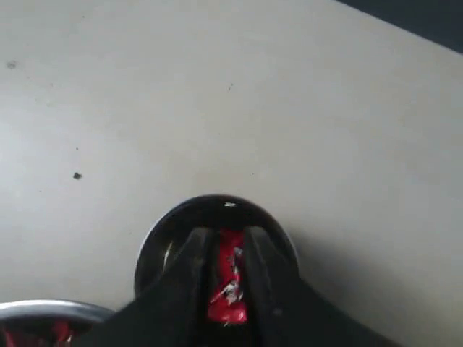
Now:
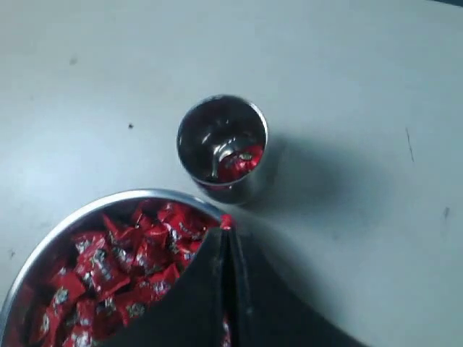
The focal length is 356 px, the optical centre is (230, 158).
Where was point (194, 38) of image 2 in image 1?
[188, 62]
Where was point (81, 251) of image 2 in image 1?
out of view
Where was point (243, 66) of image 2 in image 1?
[251, 116]
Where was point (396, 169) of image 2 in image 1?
[454, 316]
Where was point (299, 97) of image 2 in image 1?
[324, 177]
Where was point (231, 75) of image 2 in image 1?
[232, 126]
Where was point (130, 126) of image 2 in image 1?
[77, 176]
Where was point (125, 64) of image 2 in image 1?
[83, 81]
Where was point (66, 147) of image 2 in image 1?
out of view
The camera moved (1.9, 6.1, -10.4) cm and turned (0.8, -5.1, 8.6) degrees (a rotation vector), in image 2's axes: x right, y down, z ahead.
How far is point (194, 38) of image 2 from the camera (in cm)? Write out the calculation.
Same point in image 1: (188, 62)
Lens distortion: small
Corrected for the turn = (188, 62) rotated by (-0.8, 5.1, -8.6) degrees = (207, 73)
Shift in y = 73 - 38 = 35 px
Pixels from centre = 73 - 158 = -85 px
Depth = (focal length * move down - pixels from centre * move ahead) / shift = (356 * 6.1 - (-85) * (-10.4)) / 35 = (2171.6 - 884) / 35 = 1287.6 / 35 = 36.8 cm
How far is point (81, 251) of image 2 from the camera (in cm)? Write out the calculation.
Same point in image 1: out of view, so can't triangulate
Estimated depth ≈ 30.3 cm
